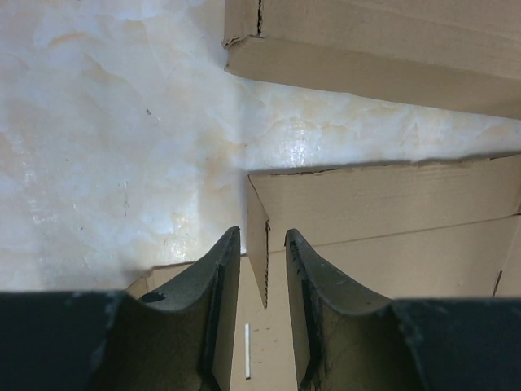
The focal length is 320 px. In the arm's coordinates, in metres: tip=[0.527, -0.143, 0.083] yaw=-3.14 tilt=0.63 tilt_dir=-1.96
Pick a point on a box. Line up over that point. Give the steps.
Box: at (435, 53)
Where the gripper would land: (243, 200)
Error right in the picture ≈ 0.075 m
Error up in the picture ≈ 0.080 m
Picture right, in the arm's axes = (cos(yaw), sin(yaw)) = (cos(-3.14), sin(-3.14)) = (-1.000, -0.002)
Picture up, in the arm's axes = (-sin(yaw), cos(yaw)) = (0.002, -1.000)
Move = error right * picture right + error up * picture up = 0.075 * (-1.000, -0.002) + 0.080 * (0.002, -1.000) = (-0.075, -0.080) m
Target = tip + move = (0.527, -0.143) + (-0.075, -0.080) = (0.452, -0.223) m
Length of the move = sqrt((-0.075)^2 + (-0.080)^2) = 0.110 m
Lined up already (within 0.02 m)? 0.110 >= 0.02, so no
